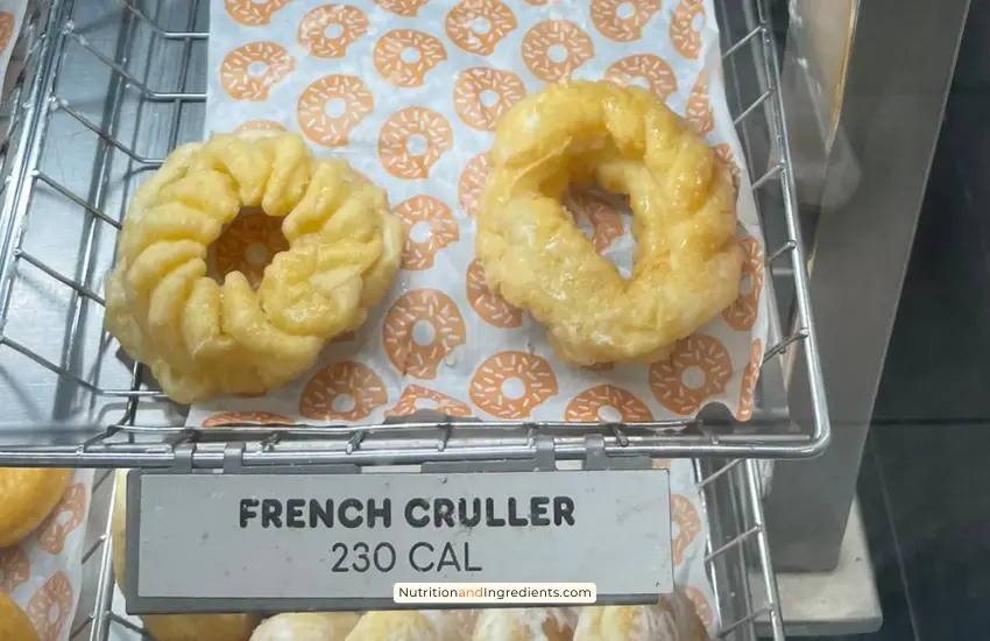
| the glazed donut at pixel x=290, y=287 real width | 3.5 inches |
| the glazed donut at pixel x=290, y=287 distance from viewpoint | 16.5 inches |
